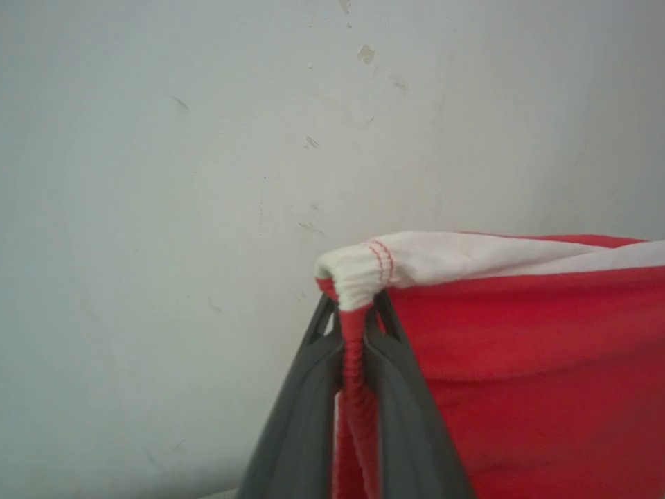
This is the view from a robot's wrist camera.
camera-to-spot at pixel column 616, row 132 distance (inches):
17.3
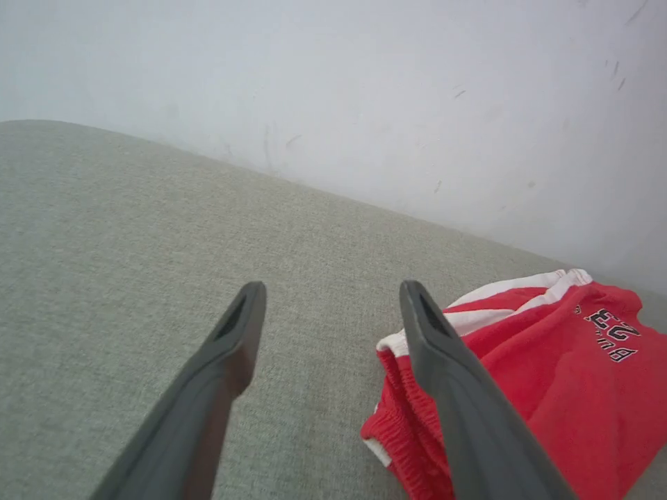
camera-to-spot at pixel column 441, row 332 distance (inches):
3.3
